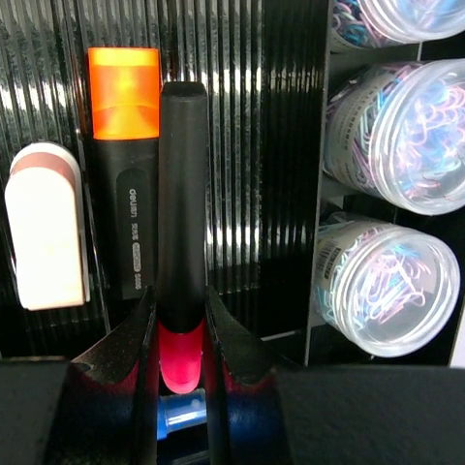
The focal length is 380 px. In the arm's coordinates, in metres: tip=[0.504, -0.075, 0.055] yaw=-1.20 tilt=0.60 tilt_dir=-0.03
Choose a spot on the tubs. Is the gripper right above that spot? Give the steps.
Tubs: pixel (396, 131)
Spot straight below the gripper: (182, 284)
Gap right in the image ≈ 0.087 m
Gap up in the image ≈ 0.057 m
Image right, in the arm's axes = (cos(yaw), sin(yaw)) = (cos(-1.20), sin(-1.20)) = (0.362, -0.932)
Image up, in the arm's axes = (-sin(yaw), cos(yaw)) = (0.932, 0.362)
Move = gap right · image right + gap up · image up = 0.087 · (0.362, -0.932) + 0.057 · (0.932, 0.362) = (0.085, -0.060) m
New position = tip + move = (0.504, -0.075) + (0.085, -0.060) = (0.589, -0.135) m
Distance to move = √(0.085² + (-0.060)²) = 0.104 m
Lined up (within 0.02 m)? 0.104 ≥ 0.02, so no
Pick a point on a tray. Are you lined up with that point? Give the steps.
Tray: pixel (256, 145)
Spot straight below the gripper: (182, 284)
Gap right in the image ≈ 0.045 m
Gap up in the image ≈ 0.048 m
Image right, in the arm's axes = (cos(yaw), sin(yaw)) = (cos(-1.20), sin(-1.20)) = (0.362, -0.932)
Image up, in the arm's axes = (-sin(yaw), cos(yaw)) = (0.932, 0.362)
Move = gap right · image right + gap up · image up = 0.045 · (0.362, -0.932) + 0.048 · (0.932, 0.362) = (0.061, -0.025) m
New position = tip + move = (0.504, -0.075) + (0.061, -0.025) = (0.565, -0.100) m
Distance to move = √(0.061² + (-0.025)²) = 0.066 m
Lined up (within 0.02 m)? 0.066 ≥ 0.02, so no
